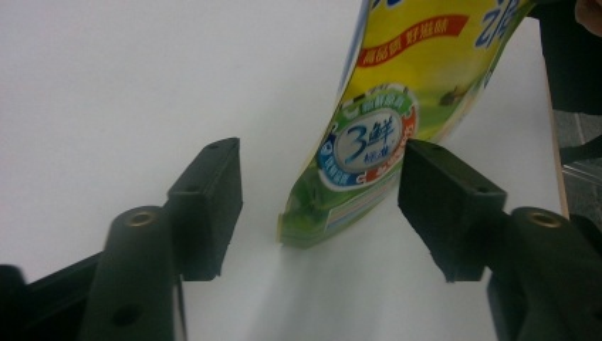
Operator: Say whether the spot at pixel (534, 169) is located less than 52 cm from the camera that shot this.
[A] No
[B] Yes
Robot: B
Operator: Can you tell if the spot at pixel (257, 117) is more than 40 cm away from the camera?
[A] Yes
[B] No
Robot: B
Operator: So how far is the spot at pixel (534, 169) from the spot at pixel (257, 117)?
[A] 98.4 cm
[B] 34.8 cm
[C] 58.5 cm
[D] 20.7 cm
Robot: D
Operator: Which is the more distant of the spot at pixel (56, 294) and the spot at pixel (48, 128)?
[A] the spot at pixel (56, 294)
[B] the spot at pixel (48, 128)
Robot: B
